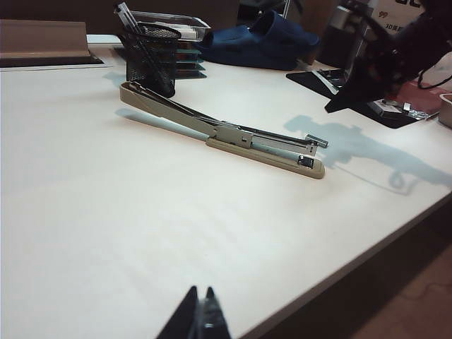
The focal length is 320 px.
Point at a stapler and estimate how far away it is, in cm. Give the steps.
Position in the image: (284, 152)
Opposite edges: (121, 98), (314, 157)
Apparent size = sqrt((314 - 121)^2 + (157 - 98)^2) = 202 px
Actual size ≈ 28.2 cm
Distance from the camera = focal length * actual size / apparent size = 320 * 28.2 / 202 = 44.7 cm
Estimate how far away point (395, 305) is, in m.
0.966
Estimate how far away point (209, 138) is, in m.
0.435
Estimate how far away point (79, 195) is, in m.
0.314
